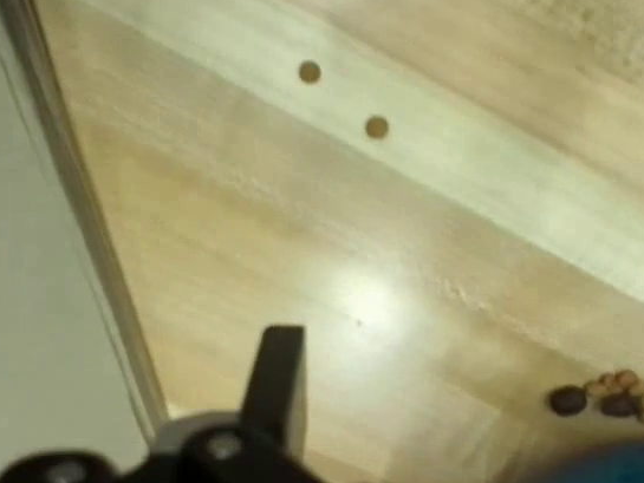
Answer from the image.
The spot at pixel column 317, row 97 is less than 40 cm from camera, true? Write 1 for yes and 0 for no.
1
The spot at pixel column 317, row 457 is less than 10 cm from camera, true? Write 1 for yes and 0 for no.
0
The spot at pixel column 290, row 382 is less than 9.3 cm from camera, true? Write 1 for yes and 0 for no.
0
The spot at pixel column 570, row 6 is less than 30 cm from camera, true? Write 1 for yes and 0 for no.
1
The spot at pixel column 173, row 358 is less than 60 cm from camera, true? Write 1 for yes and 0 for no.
1
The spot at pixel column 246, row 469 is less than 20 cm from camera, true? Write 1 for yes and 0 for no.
1
